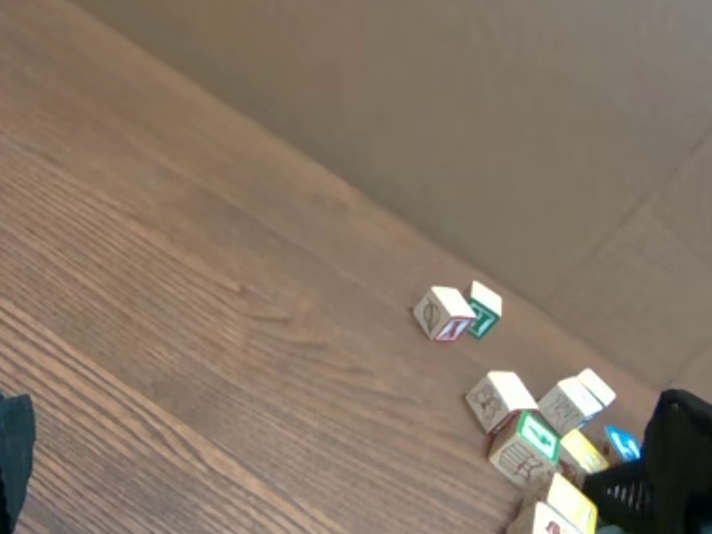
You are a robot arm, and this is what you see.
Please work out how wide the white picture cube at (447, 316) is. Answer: around 3.9 centimetres
